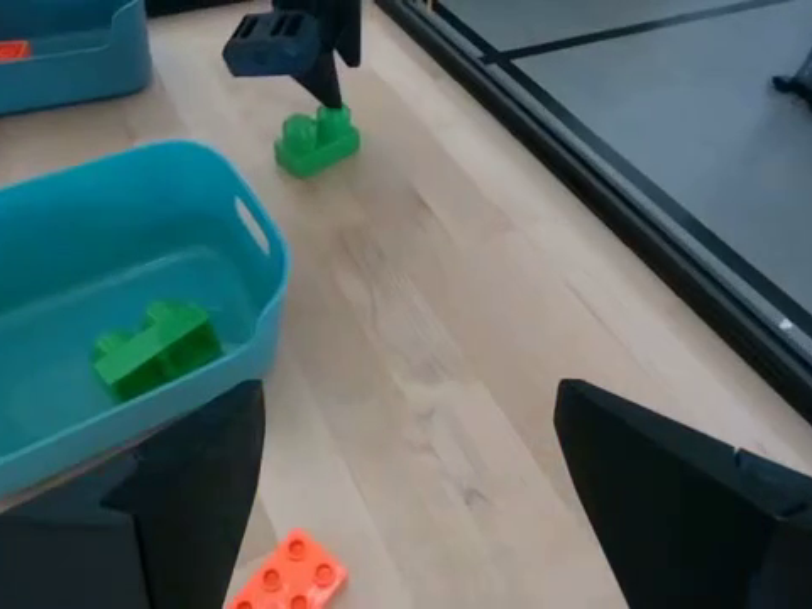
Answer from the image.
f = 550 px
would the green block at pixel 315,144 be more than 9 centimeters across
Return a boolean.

False

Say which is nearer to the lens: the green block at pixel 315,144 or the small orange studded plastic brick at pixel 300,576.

small orange studded plastic brick

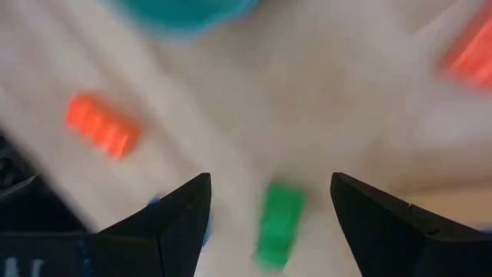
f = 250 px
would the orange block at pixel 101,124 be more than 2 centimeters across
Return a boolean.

True

